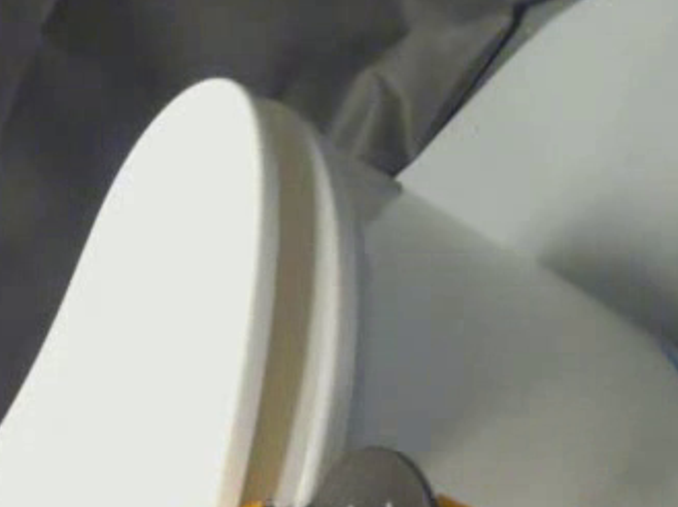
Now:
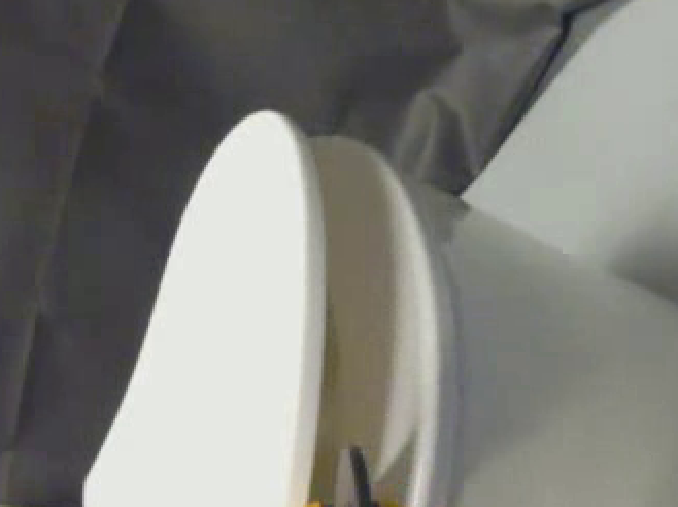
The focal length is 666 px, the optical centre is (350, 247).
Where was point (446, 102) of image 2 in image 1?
[388, 83]
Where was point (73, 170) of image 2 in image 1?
[4, 126]
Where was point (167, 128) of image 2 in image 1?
[103, 90]
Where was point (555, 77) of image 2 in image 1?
[499, 67]
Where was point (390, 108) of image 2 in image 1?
[331, 85]
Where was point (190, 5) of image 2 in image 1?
out of view
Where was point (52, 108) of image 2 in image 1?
out of view
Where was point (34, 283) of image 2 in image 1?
out of view
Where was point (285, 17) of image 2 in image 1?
out of view
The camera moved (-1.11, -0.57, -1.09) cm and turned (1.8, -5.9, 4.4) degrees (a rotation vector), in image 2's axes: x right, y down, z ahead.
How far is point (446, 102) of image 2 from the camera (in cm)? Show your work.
Same point in image 1: (388, 83)
Lens distortion: too large to triangulate
Depth by eye ≈ 102.0 cm
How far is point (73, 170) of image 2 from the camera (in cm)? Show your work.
Same point in image 1: (4, 126)
Lens distortion: too large to triangulate
Depth by eye ≈ 88.4 cm
